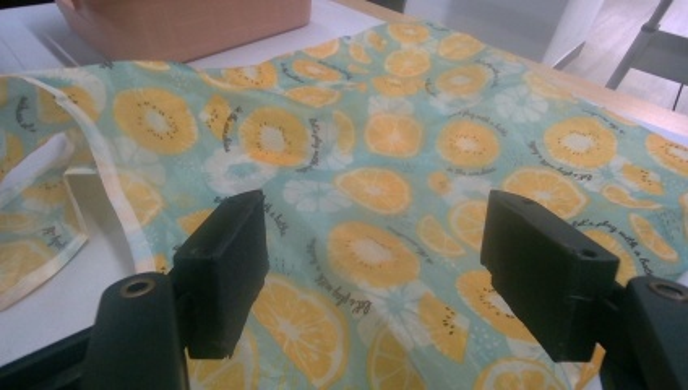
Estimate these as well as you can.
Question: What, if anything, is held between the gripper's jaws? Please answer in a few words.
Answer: Nothing; the jaws are open.

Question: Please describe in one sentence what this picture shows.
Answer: Two dark gripper jaws extend over a table on which a pale green fabric printed with yellow-orange fruit slices and script lettering is spread, with part of a pinkish-brown container behind it and part of a grey chair frame at the upper right.

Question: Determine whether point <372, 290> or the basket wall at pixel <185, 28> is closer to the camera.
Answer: point <372, 290>

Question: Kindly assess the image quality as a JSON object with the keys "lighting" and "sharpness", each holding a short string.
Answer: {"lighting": "soft and somewhat hazy, with a brighter background at the upper right", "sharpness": "slightly soft, with limited fine detail"}

